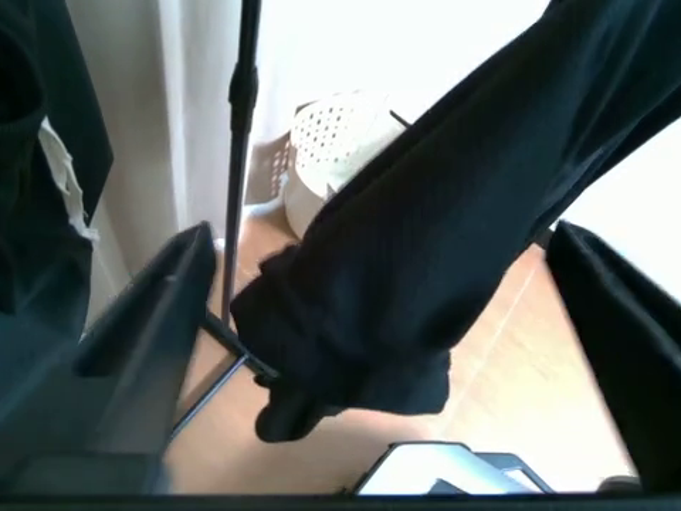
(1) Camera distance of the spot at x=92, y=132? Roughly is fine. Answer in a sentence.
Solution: I'd say 49 centimeters.
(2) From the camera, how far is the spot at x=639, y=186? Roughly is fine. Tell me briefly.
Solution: Maybe 130 centimeters.
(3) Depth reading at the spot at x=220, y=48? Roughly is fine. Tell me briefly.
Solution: Roughly 80 centimeters from the viewpoint.
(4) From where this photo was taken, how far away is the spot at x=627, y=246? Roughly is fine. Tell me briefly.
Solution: Maybe 144 centimeters.
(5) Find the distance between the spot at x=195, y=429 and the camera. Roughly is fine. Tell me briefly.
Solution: About 111 centimeters from the camera.
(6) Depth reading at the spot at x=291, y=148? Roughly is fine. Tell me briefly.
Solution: Roughly 118 centimeters from the viewpoint.
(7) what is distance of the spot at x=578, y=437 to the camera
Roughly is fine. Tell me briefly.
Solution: Approximately 130 centimeters.
